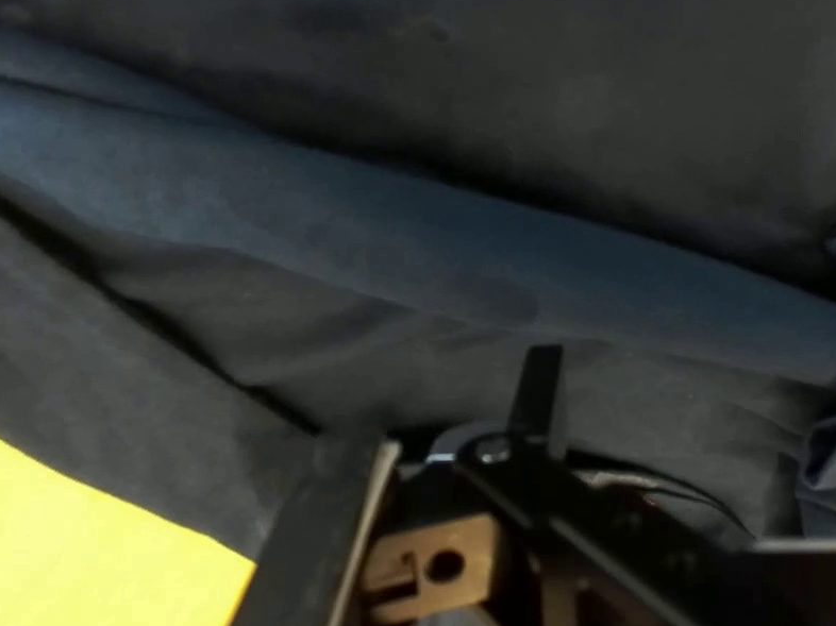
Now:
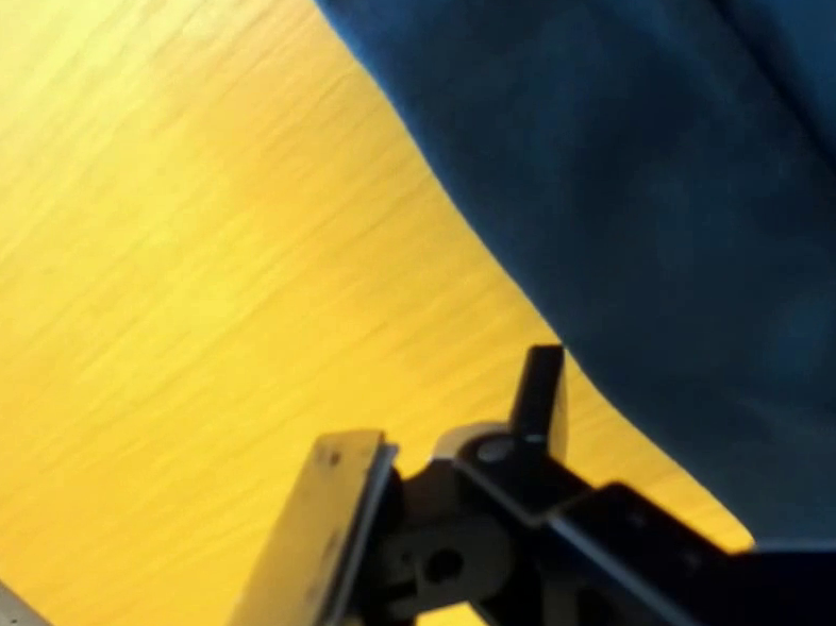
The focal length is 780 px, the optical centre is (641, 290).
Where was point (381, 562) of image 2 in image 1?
on the gripper
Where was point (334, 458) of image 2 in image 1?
moved
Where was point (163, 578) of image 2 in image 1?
out of view
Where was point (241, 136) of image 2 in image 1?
out of view
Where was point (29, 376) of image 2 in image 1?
out of view
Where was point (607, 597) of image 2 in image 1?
on the gripper
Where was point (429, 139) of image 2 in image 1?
out of view
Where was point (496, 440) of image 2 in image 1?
on the gripper
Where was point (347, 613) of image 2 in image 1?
on the gripper
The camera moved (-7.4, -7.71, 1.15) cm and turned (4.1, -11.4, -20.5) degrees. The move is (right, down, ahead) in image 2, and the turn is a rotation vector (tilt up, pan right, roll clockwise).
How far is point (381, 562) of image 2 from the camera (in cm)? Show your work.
Match in image 1: it moves with the camera, so can't triangulate
Depth by eye ≈ 10.3 cm
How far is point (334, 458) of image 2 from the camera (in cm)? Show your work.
Match in image 1: it moved, so can't triangulate
Depth by eye ≈ 11.3 cm
